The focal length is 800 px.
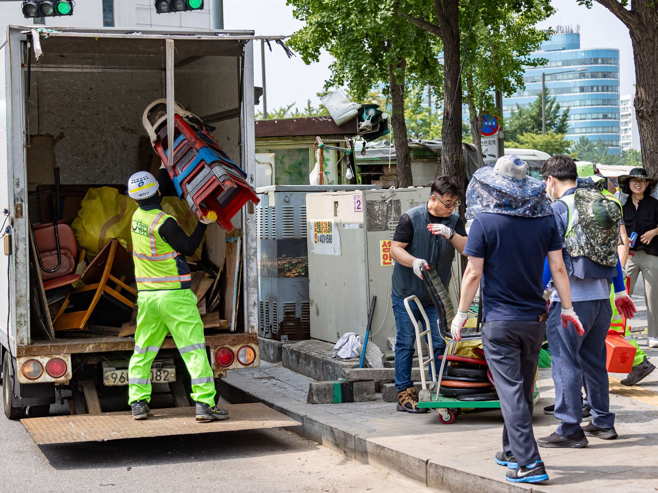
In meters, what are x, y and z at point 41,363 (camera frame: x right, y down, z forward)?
(-2.10, 0.86, 5.86)

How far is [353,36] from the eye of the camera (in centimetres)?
1648

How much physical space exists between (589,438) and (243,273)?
2935 millimetres

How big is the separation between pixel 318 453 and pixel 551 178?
8.39ft

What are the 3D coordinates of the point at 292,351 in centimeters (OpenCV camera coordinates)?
(-38, 112, 856)

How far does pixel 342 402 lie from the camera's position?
6867 millimetres

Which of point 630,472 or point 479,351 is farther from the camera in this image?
point 479,351

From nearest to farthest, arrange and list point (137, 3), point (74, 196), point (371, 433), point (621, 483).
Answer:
point (621, 483), point (371, 433), point (74, 196), point (137, 3)

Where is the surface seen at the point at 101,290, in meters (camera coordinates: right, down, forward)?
(-1.95, 0.38, 6.89)

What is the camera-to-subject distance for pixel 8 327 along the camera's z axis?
19.9 feet

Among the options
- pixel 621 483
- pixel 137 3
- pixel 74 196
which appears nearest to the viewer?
pixel 621 483

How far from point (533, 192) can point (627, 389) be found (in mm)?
2871

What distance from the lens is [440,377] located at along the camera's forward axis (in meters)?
5.73

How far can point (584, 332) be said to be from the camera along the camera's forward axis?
16.5 feet

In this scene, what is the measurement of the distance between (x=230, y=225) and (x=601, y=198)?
285cm

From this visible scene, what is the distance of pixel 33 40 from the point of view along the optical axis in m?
5.52

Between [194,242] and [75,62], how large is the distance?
347cm

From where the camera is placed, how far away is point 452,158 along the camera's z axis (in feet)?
38.5

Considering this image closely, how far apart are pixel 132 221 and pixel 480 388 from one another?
2844mm

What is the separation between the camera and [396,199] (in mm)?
7849

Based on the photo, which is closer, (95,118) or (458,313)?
(458,313)

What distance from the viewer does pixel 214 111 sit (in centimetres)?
774

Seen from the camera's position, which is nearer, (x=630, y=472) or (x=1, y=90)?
(x=630, y=472)
